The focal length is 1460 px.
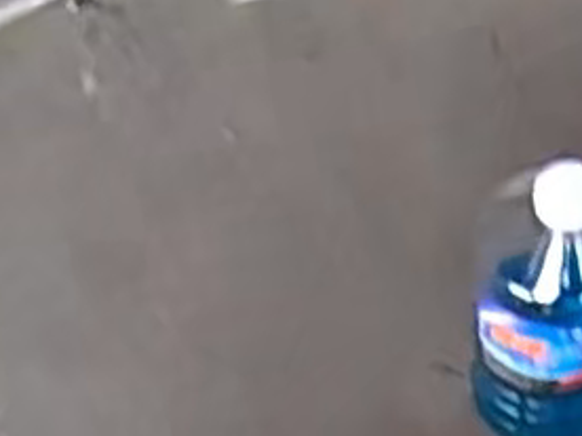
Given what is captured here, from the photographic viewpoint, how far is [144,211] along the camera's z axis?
1.052 m

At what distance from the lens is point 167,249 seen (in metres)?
1.042

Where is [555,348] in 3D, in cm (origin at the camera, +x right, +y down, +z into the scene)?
(15.5, 7.7, 84.6)

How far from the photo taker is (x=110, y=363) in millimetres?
1025

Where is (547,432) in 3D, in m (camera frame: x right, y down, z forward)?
(0.169, 0.142, 0.948)

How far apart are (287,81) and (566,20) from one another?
0.238 metres

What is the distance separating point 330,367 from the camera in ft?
3.265

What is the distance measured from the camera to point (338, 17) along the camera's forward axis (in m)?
1.229

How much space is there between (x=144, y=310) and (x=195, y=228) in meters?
0.069

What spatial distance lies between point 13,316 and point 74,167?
116mm

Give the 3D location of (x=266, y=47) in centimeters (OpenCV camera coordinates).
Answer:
(-2.0, -14.1, 122.0)

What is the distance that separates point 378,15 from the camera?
1.234 m

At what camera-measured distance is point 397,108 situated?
1.238m

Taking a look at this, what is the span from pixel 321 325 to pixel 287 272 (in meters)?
0.046

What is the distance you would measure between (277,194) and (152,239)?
9.4 centimetres

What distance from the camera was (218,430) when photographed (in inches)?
38.98

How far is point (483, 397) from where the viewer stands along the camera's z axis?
0.957 m
